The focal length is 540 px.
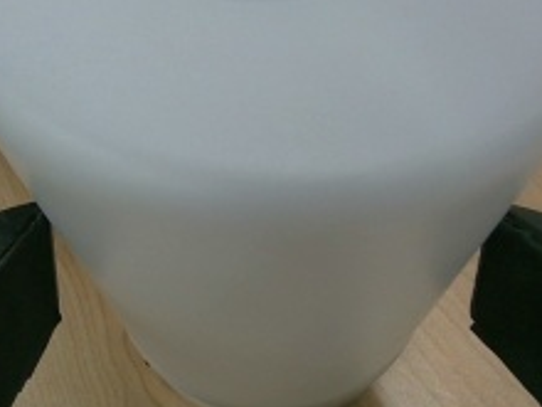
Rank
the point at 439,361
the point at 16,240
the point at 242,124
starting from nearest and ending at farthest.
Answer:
the point at 242,124 → the point at 16,240 → the point at 439,361

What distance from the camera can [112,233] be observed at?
5.9 centimetres

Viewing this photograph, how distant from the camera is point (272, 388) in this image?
11.7 centimetres

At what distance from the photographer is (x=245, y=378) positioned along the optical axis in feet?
0.369

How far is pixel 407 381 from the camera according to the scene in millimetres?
155

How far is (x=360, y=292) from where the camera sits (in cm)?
6.8

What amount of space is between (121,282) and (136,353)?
7.9cm

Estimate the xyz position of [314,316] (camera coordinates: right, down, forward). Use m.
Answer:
(0.006, 0.015, 0.073)

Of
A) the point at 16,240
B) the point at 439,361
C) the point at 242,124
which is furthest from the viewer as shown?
the point at 439,361

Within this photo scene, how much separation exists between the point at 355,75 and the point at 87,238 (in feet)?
0.123

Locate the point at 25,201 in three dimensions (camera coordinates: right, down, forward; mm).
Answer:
(-88, -1, 185)

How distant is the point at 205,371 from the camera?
0.115 m

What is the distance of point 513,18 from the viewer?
0.193ft

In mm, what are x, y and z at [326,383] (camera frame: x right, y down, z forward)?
(11, 37, 113)

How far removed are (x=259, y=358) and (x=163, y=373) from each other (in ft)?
0.179

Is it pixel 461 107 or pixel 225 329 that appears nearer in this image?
pixel 461 107

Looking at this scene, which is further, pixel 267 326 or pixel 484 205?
pixel 267 326

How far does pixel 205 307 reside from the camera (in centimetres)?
8.3

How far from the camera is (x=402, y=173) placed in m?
0.051

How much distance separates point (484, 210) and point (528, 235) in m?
0.026

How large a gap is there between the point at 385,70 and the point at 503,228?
4.5 cm

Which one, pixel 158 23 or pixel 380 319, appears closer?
pixel 158 23
